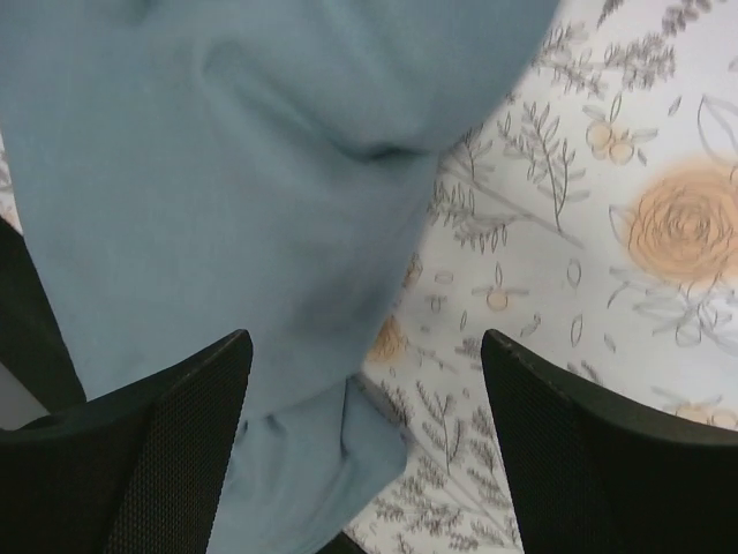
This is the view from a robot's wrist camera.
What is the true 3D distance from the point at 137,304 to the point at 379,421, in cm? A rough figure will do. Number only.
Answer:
14
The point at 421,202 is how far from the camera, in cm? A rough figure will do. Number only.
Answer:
19
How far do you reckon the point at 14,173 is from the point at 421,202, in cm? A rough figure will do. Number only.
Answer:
26
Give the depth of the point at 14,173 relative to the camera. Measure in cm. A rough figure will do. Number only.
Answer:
27
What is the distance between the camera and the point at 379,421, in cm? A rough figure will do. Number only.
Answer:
23
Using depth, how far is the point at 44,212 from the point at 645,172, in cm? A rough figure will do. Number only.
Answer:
31
